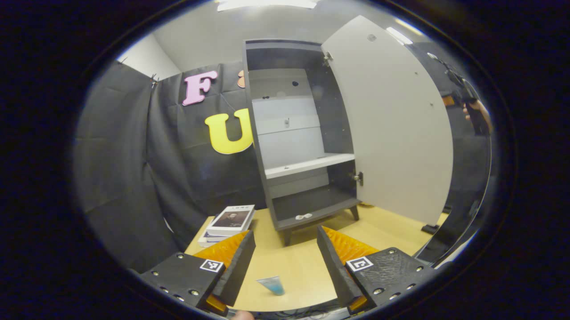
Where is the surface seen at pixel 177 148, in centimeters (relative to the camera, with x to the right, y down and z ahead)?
(-77.1, -10.9, 81.1)

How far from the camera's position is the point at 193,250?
0.442 metres

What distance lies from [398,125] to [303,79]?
748 mm

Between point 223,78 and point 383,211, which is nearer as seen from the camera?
point 383,211

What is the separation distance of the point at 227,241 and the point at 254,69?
954mm

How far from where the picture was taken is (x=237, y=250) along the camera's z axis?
0.328ft

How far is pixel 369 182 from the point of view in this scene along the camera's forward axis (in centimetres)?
45.6

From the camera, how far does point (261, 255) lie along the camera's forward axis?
0.445 meters

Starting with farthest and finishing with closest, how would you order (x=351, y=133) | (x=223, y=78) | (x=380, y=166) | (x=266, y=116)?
1. (x=223, y=78)
2. (x=266, y=116)
3. (x=351, y=133)
4. (x=380, y=166)

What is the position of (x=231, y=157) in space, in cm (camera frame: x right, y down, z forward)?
(-35.7, -3.1, 92.6)

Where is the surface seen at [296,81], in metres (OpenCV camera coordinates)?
(0.080, -0.597, 0.789)

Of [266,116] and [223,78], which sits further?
[223,78]

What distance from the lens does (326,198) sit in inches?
24.73

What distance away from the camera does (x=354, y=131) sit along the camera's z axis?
19.56 inches

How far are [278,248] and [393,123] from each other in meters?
0.659

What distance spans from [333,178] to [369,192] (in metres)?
0.301

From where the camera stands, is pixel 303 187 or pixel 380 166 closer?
pixel 380 166

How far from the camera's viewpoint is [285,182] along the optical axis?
0.758 metres

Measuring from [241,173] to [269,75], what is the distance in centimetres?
76.5

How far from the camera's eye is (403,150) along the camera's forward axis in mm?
298

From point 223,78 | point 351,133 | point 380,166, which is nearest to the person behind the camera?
point 380,166

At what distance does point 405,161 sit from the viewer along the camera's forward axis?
295 mm

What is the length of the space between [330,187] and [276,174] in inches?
17.07
